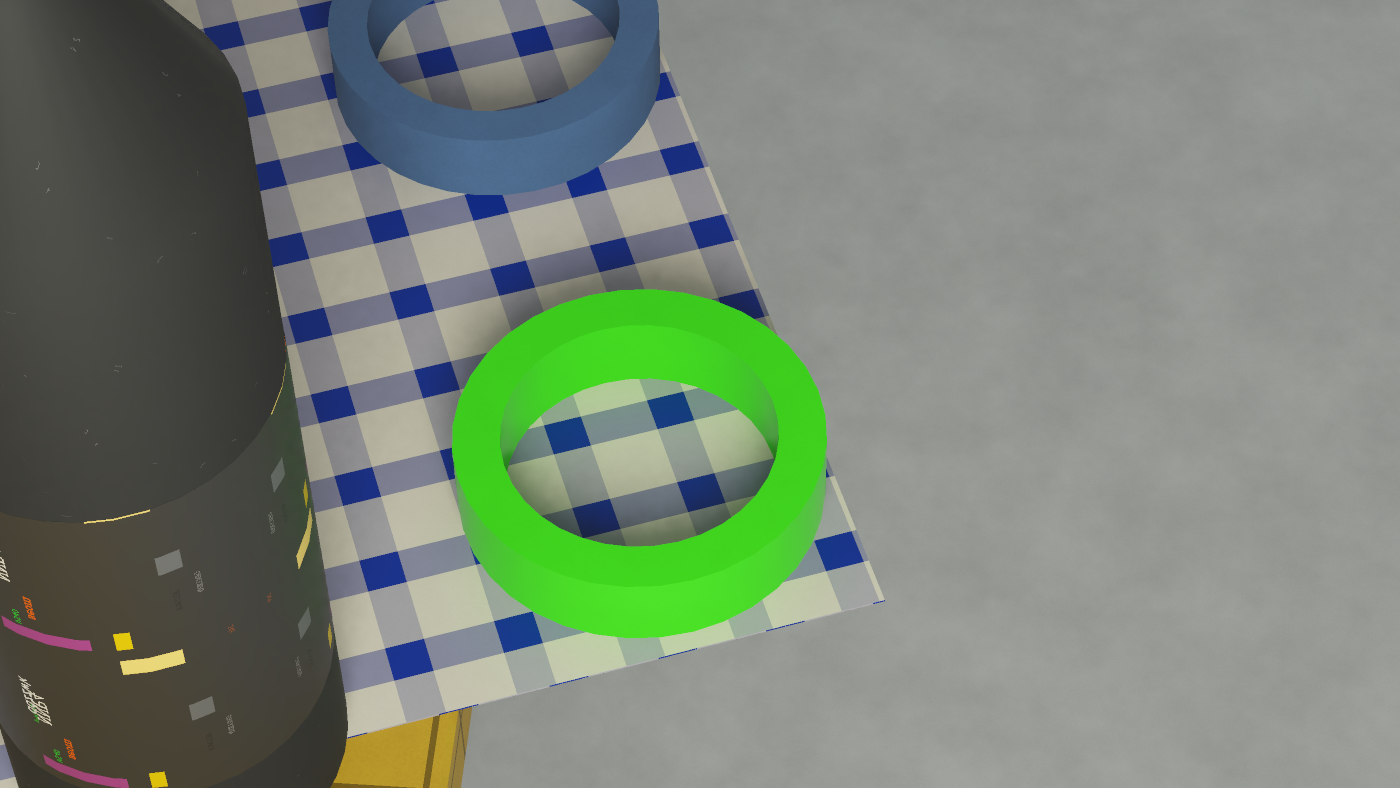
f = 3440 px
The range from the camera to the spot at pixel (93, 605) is 78.1 centimeters.
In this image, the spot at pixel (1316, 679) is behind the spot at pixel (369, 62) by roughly 98.1 centimeters.
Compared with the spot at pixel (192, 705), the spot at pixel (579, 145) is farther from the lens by 19.5 centimeters.
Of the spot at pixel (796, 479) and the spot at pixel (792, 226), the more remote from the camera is the spot at pixel (792, 226).
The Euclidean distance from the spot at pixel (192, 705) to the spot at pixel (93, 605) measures 4.9 centimeters.
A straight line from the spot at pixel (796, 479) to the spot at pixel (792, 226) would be 130.6 centimeters long.
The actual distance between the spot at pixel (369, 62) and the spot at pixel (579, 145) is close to 6.8 centimeters.
